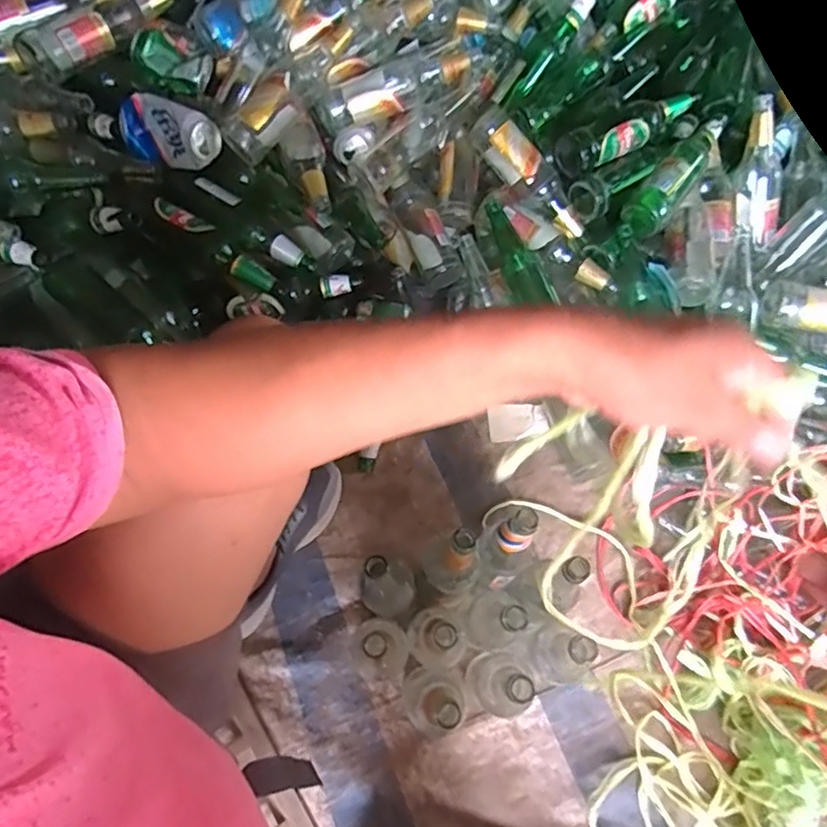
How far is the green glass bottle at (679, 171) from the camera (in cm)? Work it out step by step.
Opposite edges: (725, 117), (626, 239)
Real size ≈ 24.6 cm
Apparent size = √((725 - 626)² + (239 - 117)²) = 157 px
Focal length ≈ 590 px
Depth = focal length · real size / apparent size = 590 · 24.6 / 157 = 92.4 cm
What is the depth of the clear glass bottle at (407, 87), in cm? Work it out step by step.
Opposite edges: (322, 124), (476, 54)
Real size ≈ 27.2 cm
Apparent size = √((476 - 322)² + (124 - 54)²) = 169 px
Depth = focal length · real size / apparent size = 590 · 27.2 / 169 = 95.0 cm
